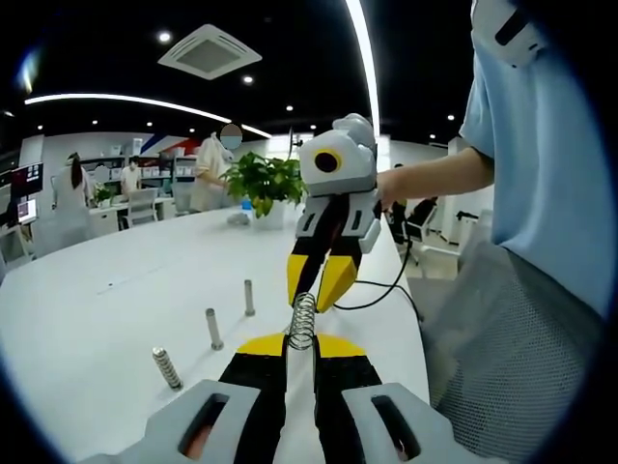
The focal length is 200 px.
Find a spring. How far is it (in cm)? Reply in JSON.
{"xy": [304, 321], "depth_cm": 12.8}
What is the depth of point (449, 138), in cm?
358.2
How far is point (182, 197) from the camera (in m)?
2.13
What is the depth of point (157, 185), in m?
4.04
